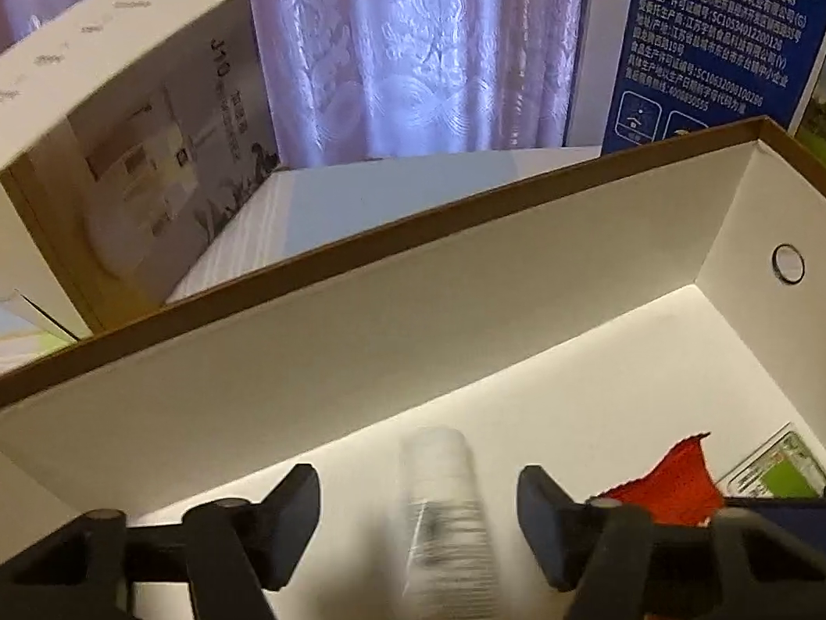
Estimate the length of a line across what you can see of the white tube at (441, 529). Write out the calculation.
Physical size: about 3.5 cm
Endpoints: (403, 530), (487, 529)
Size in pixels = sqrt((487 - 403)^2 + (530 - 529)^2) = 84 px
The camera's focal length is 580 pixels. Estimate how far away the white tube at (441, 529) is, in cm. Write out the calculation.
Depth = focal length * physical size / size in pixels = 580 * 3.5 / 84 = 24.2 cm
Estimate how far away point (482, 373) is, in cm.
26.8
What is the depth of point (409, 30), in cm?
110.7
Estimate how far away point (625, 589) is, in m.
0.070
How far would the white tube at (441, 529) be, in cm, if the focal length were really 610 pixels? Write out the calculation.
Depth = focal length * physical size / size in pixels = 610 * 3.5 / 84 = 25.4 cm
